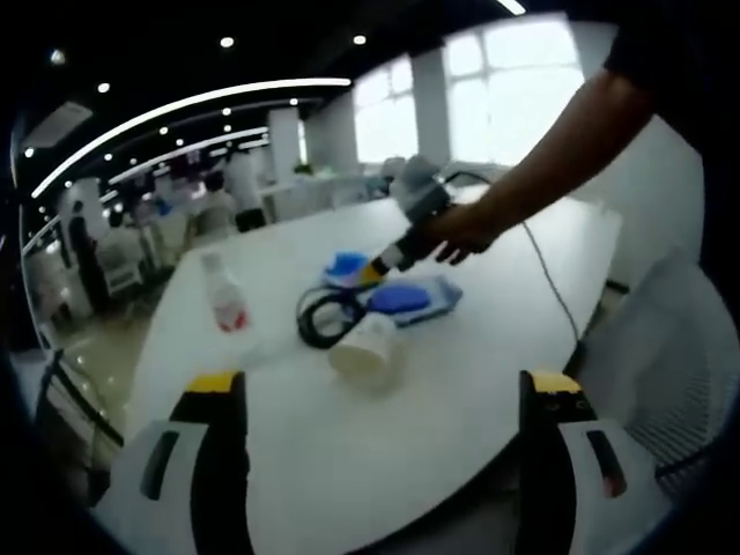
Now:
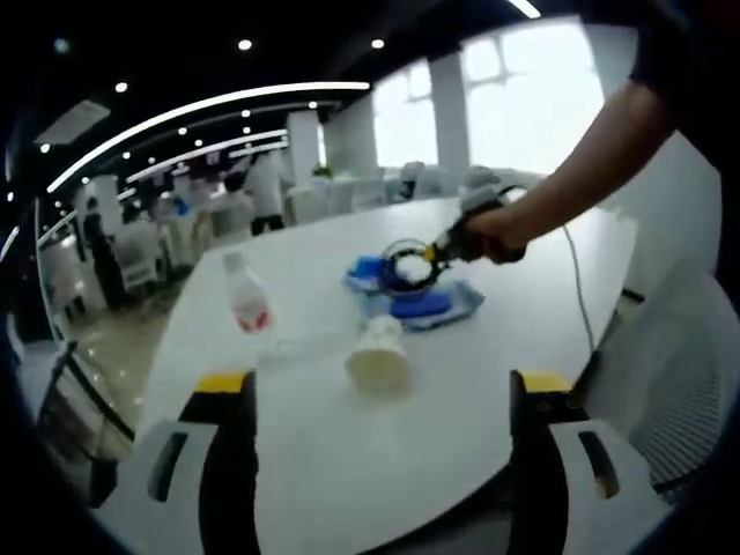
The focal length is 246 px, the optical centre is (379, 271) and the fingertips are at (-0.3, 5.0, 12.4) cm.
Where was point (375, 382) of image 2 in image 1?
[365, 377]
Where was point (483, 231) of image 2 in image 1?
[450, 225]
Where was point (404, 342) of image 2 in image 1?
[392, 339]
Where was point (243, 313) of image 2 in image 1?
[223, 314]
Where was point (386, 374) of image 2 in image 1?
[376, 370]
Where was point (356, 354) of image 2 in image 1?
[342, 351]
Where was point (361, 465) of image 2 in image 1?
[353, 460]
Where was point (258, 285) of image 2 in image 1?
[237, 284]
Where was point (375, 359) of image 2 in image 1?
[363, 355]
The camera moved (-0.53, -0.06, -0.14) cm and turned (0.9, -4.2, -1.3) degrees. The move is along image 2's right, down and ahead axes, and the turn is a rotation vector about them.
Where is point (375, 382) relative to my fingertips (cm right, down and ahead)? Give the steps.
Same point in image 1: (365, 377)
Lens distortion: small
Without the rotation = (365, 377) rotated by (-0.9, 4.2, 1.3) degrees = (381, 381)
Disparity in x = 381 - 375 = 6 px, too small to triangulate
Estimated depth ≈ 28.5 cm
Right of the camera ≈ -0.5 cm
Down from the camera ≈ 13.8 cm
Offset = (right, down, depth) - fingertips = (-0.5, 13.8, 28.5) - (-0.3, 5.0, 12.4) = (-0.2, 8.8, 16.1) cm
Would closing now pinch that exact spot? no
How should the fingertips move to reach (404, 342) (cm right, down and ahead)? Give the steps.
Same point in image 1: (392, 339)
Lens distortion: small
Without the rotation = (392, 339) rotated by (-0.9, 4.2, 1.3) degrees = (409, 344)
Disparity in x = 409 - 404 = 5 px, too small to triangulate
Estimated depth ≈ 36.1 cm
Right of the camera ≈ 3.7 cm
Down from the camera ≈ 10.8 cm
Offset = (right, down, depth) - fingertips = (3.7, 10.8, 36.1) - (-0.3, 5.0, 12.4) = (4.0, 5.8, 23.7) cm
Would closing now pinch that exact spot? no
